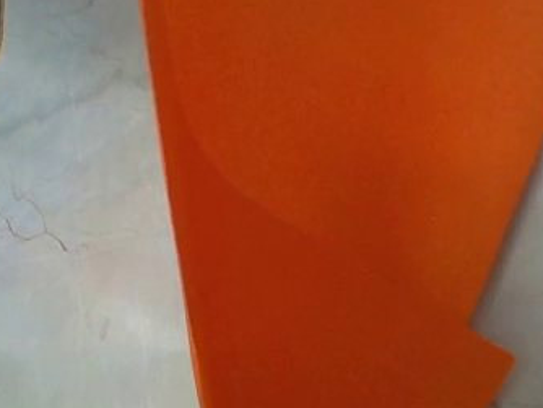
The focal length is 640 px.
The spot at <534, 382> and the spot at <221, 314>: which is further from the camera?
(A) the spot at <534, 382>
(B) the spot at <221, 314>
(B)
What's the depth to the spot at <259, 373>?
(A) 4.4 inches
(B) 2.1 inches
(A)
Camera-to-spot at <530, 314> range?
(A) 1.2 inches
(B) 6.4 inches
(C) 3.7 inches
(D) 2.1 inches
(C)
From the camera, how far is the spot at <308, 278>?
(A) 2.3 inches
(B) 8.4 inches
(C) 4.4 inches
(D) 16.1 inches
(C)
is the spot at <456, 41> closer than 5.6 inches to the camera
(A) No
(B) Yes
(B)
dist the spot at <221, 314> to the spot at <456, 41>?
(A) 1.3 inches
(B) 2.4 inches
(B)
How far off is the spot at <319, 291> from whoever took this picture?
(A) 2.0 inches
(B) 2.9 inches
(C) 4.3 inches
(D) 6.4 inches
(C)
